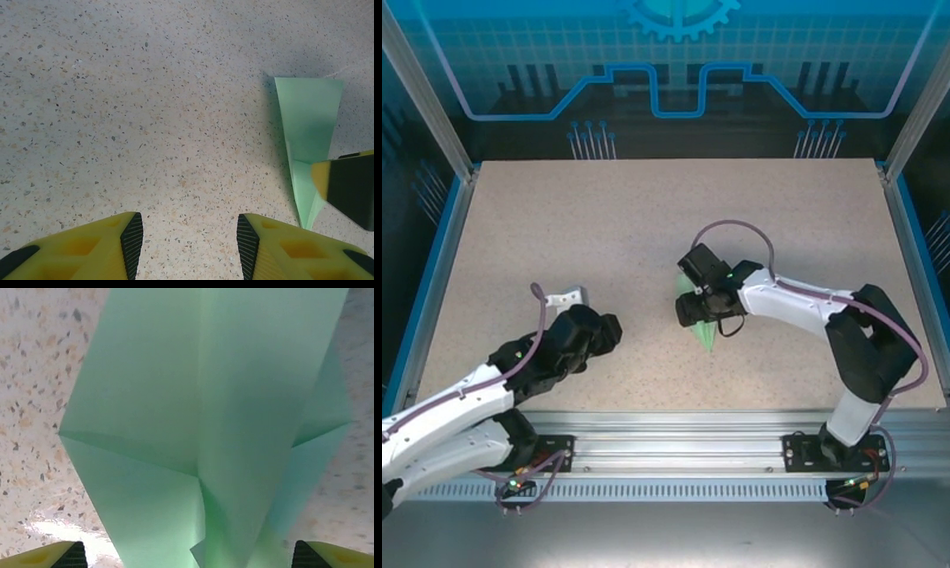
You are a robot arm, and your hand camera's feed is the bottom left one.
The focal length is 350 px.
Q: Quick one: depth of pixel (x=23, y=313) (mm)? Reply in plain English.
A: It's about 140 mm away.
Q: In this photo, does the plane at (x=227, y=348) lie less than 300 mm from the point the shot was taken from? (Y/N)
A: Y.
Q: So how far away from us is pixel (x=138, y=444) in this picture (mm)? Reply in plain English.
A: The camera is 141 mm from pixel (x=138, y=444).
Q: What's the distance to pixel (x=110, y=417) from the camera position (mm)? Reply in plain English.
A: It's about 141 mm away.
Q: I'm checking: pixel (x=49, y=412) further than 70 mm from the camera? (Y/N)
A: Y.
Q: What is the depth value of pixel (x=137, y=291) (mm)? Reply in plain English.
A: Close to 135 mm.
